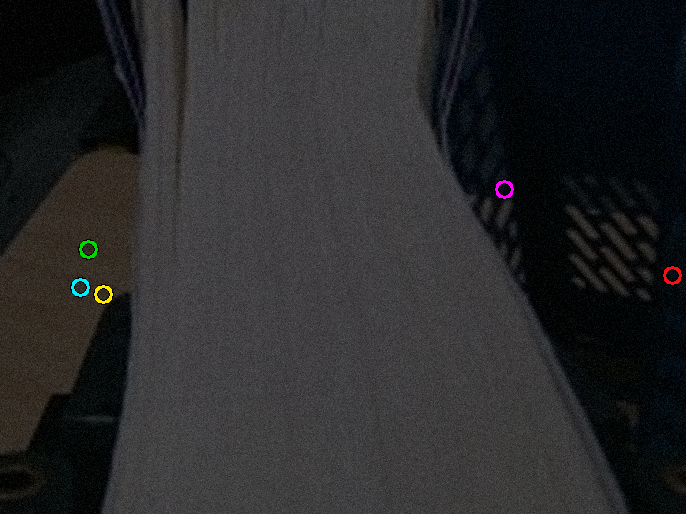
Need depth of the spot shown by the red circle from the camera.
The z-distance from the camera to the spot shown by the red circle is 27.4 centimetres.

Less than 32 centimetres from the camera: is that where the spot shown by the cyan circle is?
Nope.

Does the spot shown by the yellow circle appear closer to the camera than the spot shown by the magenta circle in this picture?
Nope.

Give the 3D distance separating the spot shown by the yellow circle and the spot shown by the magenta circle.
As the crow flies, the spot shown by the yellow circle to the spot shown by the magenta circle is 36.5 centimetres.

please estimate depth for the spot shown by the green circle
The depth at the spot shown by the green circle is 66.3 centimetres.

